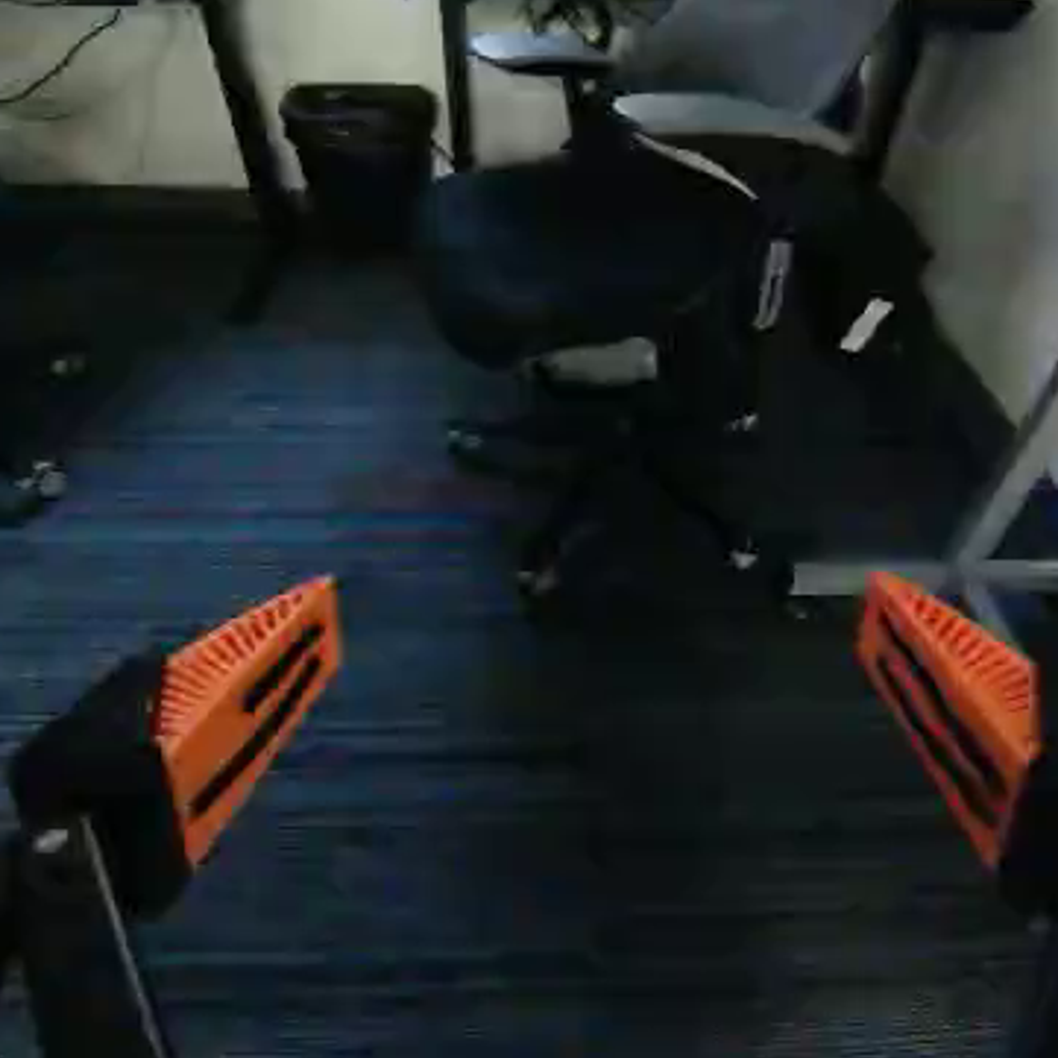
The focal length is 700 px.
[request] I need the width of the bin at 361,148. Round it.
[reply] 32 centimeters
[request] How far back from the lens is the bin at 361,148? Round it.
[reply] 174 centimeters
